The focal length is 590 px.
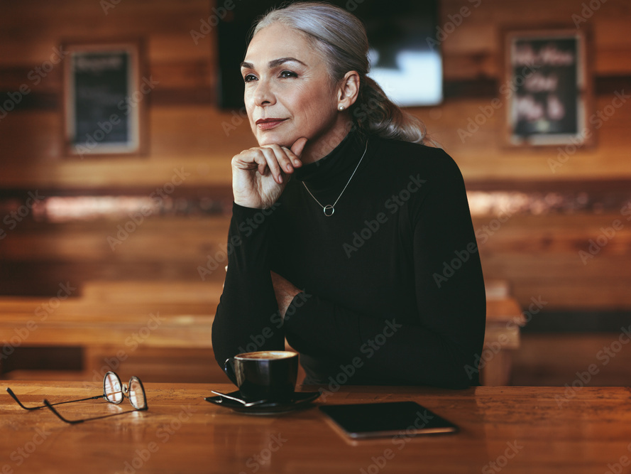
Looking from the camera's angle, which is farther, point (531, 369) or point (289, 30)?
point (531, 369)

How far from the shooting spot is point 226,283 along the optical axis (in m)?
1.32

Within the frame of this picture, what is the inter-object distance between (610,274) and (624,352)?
45 cm

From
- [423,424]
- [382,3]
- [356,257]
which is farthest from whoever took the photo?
[382,3]

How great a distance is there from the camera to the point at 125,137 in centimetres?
362

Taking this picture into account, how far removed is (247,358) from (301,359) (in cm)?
54

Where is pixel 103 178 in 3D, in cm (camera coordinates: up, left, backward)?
(37, 131, -366)

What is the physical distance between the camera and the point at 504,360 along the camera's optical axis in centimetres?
231

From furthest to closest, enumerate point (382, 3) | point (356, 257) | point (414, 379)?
1. point (382, 3)
2. point (356, 257)
3. point (414, 379)

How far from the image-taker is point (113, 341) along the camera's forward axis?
8.12 ft

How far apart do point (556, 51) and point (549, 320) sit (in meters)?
1.55

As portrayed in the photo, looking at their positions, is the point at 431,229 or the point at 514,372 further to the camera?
the point at 514,372

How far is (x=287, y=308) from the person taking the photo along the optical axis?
1245 mm

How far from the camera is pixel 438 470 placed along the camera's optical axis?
0.69 metres

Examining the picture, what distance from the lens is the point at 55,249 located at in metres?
3.71

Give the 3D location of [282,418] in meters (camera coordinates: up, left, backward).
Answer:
(-0.27, 0.05, -0.89)

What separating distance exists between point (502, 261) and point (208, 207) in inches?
70.6

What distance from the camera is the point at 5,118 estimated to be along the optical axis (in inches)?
145

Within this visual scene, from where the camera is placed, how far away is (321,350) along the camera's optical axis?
4.31 feet

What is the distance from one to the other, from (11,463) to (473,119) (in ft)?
10.5

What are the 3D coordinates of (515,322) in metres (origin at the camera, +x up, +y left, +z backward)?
(-0.32, -0.75, -2.23)

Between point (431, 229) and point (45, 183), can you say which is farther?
point (45, 183)

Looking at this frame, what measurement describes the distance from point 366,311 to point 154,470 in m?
0.72
